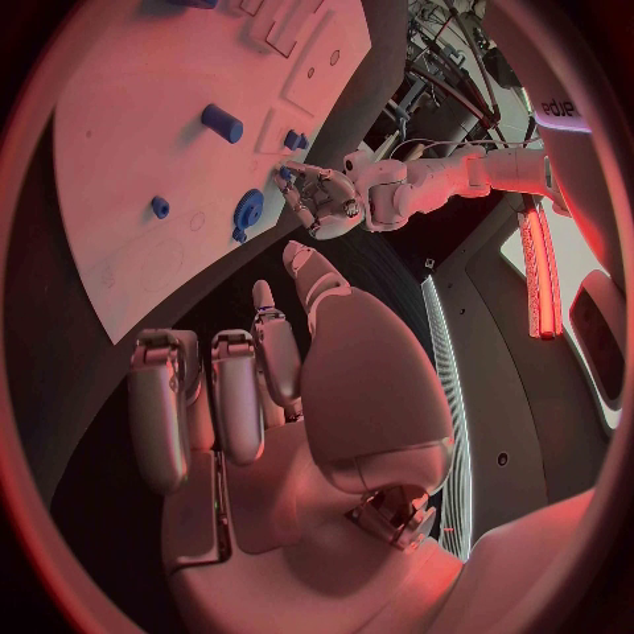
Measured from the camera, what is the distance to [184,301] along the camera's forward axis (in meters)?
0.261

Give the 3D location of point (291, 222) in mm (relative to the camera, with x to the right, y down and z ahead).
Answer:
(-70, -252, 562)

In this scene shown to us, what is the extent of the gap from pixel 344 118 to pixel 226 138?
0.382 metres

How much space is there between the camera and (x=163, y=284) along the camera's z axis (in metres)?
0.185

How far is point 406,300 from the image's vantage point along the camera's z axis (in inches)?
77.77

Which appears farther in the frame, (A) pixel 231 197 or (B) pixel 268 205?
(B) pixel 268 205

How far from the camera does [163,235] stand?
0.472 ft

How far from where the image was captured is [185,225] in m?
0.167

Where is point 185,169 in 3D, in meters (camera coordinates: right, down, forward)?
(-0.121, -0.112, 0.121)

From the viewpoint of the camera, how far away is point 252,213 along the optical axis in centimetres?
26.3

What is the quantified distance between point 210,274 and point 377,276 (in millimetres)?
1658

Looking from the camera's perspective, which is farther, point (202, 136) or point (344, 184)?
point (344, 184)

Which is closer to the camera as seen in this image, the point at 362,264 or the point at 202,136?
the point at 202,136

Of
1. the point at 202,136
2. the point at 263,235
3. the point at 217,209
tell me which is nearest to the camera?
the point at 202,136

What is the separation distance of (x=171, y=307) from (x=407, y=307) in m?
2.169

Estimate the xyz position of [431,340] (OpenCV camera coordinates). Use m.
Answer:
(1.624, 0.263, 2.094)

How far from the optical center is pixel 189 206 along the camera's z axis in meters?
0.156

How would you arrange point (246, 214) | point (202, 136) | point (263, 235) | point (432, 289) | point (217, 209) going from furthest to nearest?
1. point (432, 289)
2. point (263, 235)
3. point (246, 214)
4. point (217, 209)
5. point (202, 136)

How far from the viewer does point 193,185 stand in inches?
5.62

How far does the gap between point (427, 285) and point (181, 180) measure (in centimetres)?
326.4

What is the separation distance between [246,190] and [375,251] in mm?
1940

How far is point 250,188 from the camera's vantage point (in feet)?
0.786

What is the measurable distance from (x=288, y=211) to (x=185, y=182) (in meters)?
0.379
